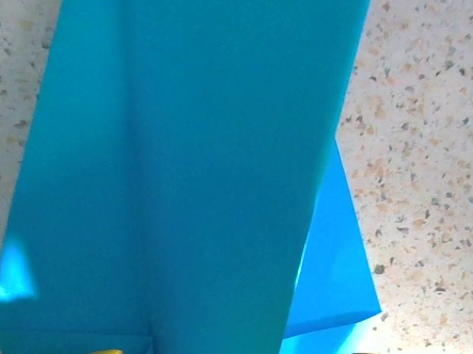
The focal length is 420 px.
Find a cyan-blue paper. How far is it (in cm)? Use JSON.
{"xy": [173, 193], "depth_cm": 9.6}
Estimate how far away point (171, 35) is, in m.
0.093
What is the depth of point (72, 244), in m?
0.107
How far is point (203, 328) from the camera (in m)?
0.096
